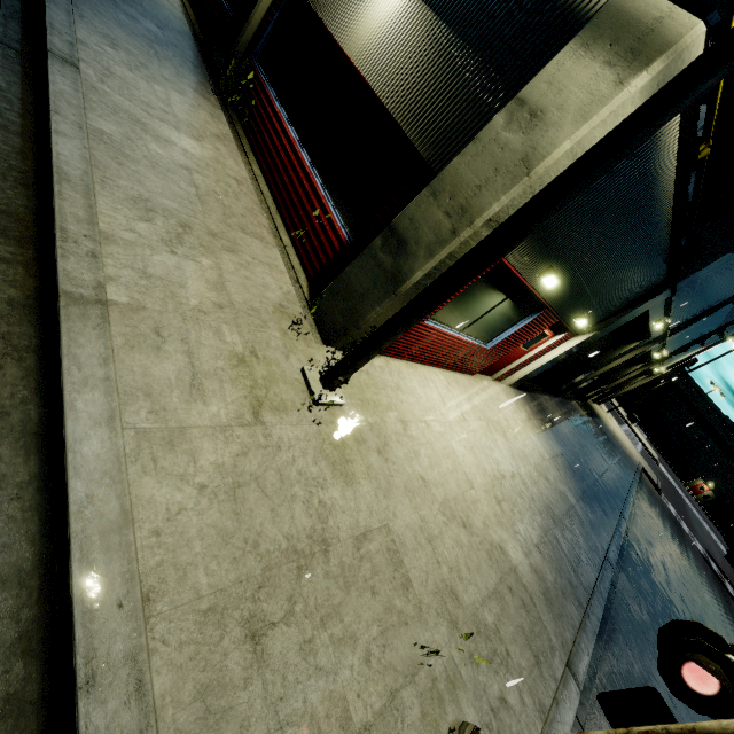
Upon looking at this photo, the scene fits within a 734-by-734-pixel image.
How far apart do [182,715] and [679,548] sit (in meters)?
26.3

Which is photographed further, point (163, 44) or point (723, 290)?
point (723, 290)

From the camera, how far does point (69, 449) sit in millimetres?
2342

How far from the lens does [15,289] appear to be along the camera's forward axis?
113 inches

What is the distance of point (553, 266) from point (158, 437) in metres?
6.39

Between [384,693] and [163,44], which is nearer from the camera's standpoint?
[384,693]

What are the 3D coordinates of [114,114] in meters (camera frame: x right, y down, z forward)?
(-3.31, -3.31, 4.80)

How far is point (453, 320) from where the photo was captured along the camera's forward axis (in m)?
6.91

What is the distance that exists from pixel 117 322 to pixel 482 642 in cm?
495

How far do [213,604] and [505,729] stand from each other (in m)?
3.33

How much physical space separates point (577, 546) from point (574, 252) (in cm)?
621

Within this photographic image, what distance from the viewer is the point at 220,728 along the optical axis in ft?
6.95

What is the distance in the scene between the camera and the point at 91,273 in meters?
3.18

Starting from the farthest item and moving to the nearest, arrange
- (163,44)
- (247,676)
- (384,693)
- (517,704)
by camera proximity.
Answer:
(163,44) > (517,704) > (384,693) > (247,676)

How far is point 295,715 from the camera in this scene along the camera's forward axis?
2.42 meters

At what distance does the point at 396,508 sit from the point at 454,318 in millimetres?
3822

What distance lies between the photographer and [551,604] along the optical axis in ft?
18.7

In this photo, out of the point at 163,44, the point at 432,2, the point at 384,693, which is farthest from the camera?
the point at 163,44

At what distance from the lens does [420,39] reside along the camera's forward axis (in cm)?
530

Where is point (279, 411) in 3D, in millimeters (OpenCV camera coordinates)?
(-930, 468, 3891)

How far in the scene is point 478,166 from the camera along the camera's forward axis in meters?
4.29

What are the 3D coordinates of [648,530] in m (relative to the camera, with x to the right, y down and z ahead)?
(12.57, 7.30, 16.39)

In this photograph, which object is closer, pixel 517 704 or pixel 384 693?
pixel 384 693
